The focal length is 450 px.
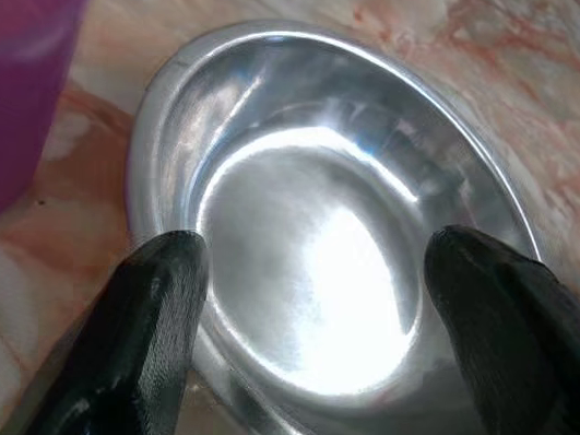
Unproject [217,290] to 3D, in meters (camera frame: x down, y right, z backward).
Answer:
(0.025, -0.025, -0.151)

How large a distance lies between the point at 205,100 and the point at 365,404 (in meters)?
0.12

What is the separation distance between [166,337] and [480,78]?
0.36 m

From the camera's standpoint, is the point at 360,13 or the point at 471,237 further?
the point at 360,13

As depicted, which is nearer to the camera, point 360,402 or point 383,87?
point 360,402

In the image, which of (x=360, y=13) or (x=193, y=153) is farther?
(x=360, y=13)

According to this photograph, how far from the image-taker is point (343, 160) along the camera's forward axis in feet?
0.70

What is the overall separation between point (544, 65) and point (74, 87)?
0.47 metres

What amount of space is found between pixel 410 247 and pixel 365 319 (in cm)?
4.9

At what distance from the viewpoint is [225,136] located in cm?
17.3

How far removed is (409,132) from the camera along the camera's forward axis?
209mm

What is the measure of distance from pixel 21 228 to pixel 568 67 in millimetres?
569

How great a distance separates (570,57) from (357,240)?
493 millimetres

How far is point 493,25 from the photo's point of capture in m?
0.44

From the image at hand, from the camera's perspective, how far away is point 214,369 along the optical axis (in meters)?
0.10

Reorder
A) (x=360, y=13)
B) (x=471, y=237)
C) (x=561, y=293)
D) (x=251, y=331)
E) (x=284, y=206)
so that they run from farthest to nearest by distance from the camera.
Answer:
(x=360, y=13) → (x=284, y=206) → (x=251, y=331) → (x=471, y=237) → (x=561, y=293)

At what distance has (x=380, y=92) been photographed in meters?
0.20

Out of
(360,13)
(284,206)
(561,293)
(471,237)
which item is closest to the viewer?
(561,293)

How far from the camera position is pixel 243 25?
15.8cm

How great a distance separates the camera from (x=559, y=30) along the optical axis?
21.96 inches

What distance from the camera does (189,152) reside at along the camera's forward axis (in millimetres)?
154

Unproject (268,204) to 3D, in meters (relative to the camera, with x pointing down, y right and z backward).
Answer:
(-0.005, -0.009, -0.178)

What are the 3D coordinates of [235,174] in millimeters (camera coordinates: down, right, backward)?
(-17, -22, -176)
